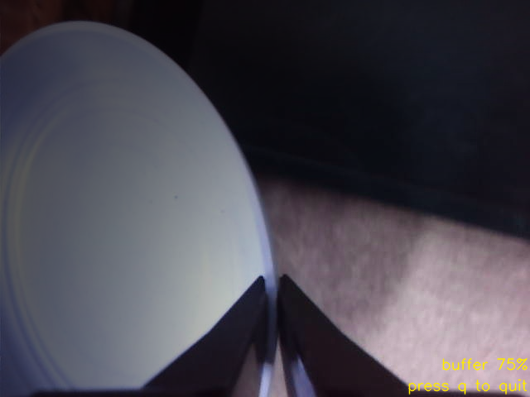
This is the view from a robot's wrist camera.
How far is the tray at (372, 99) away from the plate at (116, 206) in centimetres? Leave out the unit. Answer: 12.5
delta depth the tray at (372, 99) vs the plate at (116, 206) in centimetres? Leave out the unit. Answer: 2.3
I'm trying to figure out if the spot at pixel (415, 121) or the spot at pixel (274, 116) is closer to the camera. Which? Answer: spot at pixel (415, 121)
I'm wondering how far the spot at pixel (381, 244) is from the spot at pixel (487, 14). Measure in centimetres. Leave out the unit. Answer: 10.8
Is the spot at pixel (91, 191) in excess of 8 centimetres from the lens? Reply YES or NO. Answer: YES
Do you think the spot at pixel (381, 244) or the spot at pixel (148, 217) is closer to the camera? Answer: spot at pixel (148, 217)
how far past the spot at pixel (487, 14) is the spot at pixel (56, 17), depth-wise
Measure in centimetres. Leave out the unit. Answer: 4.5
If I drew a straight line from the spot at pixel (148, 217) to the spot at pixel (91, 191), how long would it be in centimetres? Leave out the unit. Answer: 3.2
